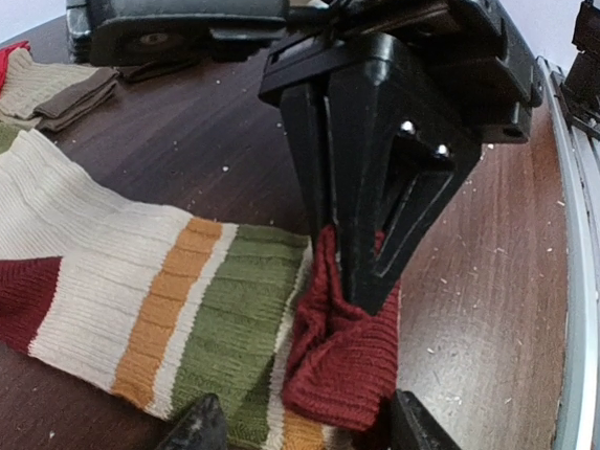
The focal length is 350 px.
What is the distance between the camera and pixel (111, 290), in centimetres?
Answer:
12.0 cm
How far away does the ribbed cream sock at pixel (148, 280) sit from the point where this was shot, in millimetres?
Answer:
125 mm
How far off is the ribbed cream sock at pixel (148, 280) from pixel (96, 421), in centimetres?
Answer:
5.7 cm
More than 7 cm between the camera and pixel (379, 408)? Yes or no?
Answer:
Yes
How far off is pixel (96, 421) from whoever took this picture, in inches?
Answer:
3.7 in
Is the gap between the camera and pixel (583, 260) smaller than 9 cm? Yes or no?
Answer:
No
